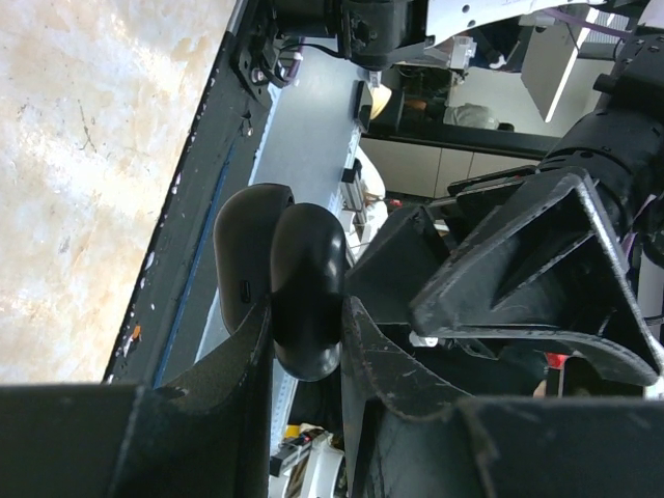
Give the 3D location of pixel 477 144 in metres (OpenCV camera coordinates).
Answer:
(1.341, -0.963, 4.202)

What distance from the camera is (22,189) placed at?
0.217 meters

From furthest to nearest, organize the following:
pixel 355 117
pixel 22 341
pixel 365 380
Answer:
pixel 355 117, pixel 22 341, pixel 365 380

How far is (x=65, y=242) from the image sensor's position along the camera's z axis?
252 millimetres

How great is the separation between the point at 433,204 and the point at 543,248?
0.071 metres

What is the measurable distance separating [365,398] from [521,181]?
145 millimetres

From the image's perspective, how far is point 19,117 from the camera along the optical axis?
0.208 meters

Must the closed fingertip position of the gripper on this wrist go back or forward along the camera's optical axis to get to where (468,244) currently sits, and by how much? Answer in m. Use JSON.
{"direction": "forward", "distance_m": 0.019}

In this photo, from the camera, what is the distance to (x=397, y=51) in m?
0.415

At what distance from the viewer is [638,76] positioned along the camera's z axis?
26.2 cm

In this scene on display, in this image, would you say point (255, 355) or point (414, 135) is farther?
point (414, 135)

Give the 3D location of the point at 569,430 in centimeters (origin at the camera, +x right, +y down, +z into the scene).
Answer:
(1.7, 1.3, 3.3)

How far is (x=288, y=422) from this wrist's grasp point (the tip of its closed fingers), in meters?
0.858

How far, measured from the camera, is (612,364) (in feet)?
0.640

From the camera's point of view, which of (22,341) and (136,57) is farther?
(136,57)

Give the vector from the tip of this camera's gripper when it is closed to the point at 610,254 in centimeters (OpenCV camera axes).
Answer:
(11.4, -1.7, 2.7)

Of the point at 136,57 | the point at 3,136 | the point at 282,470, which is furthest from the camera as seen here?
the point at 282,470

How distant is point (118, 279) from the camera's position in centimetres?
30.4

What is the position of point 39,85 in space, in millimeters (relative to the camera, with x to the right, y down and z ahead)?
(-147, -82, 216)

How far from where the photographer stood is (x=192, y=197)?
0.376m

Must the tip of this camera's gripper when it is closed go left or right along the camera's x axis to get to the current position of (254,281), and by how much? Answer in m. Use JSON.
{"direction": "left", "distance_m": 0.018}

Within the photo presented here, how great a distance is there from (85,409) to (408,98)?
14.752 feet

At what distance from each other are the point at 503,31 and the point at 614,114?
969 mm

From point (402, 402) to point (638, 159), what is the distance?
0.784 ft

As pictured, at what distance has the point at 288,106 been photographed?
0.543 meters

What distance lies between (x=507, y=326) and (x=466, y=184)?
0.084 m
